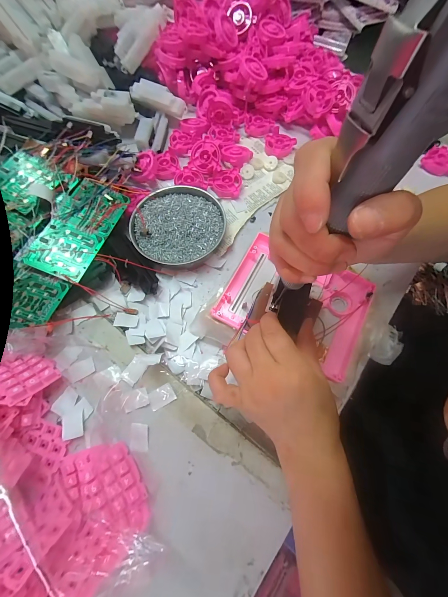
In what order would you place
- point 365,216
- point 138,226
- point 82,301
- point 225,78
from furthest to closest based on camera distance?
point 225,78 → point 138,226 → point 82,301 → point 365,216

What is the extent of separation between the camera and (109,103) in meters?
0.395

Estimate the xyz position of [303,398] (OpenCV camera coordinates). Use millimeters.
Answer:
(66, 83, 203)

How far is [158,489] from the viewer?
253 mm

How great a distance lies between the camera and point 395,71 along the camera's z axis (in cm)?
8.9

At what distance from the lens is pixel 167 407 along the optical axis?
280 millimetres

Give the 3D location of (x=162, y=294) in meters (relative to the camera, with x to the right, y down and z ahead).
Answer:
(-0.084, -0.005, 0.337)

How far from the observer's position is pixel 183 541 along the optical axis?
0.245 metres

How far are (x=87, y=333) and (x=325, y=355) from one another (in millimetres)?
293

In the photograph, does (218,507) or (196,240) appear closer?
(218,507)

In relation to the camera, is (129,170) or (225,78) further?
(225,78)

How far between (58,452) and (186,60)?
622 millimetres

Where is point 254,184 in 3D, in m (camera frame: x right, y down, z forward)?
(0.051, -0.191, 0.411)

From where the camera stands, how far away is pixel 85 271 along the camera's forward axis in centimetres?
30.4

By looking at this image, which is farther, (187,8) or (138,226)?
(187,8)

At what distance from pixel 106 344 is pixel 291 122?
0.492m

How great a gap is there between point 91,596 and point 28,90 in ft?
2.251

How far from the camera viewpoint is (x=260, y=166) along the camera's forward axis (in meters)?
0.423

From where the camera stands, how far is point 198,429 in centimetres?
27.3

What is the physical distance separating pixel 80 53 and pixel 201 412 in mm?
617

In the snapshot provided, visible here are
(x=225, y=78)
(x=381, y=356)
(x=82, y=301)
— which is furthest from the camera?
(x=225, y=78)

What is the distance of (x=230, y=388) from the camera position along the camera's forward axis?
0.738 ft

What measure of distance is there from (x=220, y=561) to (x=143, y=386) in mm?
184
